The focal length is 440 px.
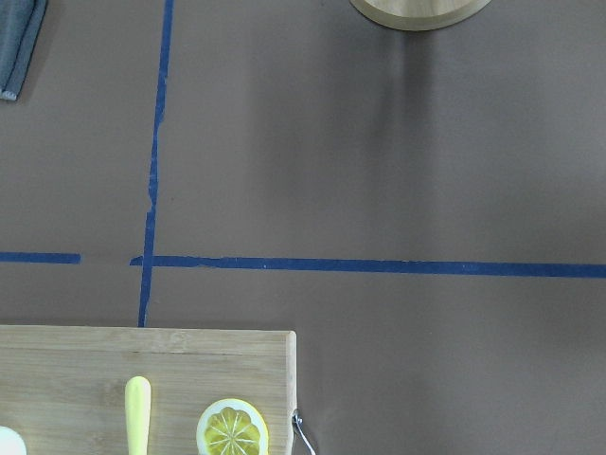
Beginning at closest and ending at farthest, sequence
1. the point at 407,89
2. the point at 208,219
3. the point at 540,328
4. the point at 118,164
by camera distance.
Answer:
the point at 540,328 < the point at 407,89 < the point at 208,219 < the point at 118,164

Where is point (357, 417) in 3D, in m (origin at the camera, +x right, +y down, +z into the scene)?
(0.042, 0.151, 0.346)

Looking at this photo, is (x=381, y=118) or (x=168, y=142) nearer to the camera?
(x=381, y=118)

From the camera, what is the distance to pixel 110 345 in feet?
1.260

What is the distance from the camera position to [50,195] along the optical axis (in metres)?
0.437

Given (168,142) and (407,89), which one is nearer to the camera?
(407,89)

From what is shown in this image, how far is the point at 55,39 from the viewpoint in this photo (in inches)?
18.10

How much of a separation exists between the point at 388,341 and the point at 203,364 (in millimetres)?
153

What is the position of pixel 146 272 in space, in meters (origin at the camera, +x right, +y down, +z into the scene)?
(-0.145, 0.043, 0.403)

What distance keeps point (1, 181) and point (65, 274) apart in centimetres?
12.9

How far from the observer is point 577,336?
1.048 feet

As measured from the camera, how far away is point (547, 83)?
1.132ft

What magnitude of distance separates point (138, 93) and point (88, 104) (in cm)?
5.7

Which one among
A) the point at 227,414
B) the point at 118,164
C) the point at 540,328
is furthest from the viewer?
the point at 118,164

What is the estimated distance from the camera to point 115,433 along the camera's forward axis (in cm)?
37.2

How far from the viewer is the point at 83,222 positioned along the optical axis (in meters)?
0.425

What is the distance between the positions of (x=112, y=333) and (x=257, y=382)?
139 millimetres

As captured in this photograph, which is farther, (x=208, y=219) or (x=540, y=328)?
(x=208, y=219)

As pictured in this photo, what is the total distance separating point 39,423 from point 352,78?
41.4cm

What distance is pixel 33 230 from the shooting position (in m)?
0.437

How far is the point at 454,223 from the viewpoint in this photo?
0.348 metres

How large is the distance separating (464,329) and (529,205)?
0.355 ft

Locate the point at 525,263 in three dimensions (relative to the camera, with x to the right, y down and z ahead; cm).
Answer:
(16.8, 2.9, 33.3)
